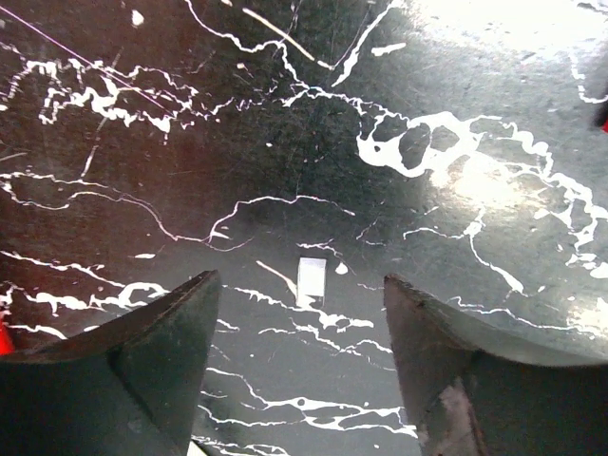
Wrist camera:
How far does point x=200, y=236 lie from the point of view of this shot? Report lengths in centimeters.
I'd say 17.1 cm.

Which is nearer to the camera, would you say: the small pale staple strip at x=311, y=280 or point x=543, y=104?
It's point x=543, y=104.

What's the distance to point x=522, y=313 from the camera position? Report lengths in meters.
The depth is 0.167 m.

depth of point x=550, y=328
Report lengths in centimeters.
Approximately 16.9 cm.

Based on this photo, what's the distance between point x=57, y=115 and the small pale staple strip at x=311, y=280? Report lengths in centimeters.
roughly 12.9 cm

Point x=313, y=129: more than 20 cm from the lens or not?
no

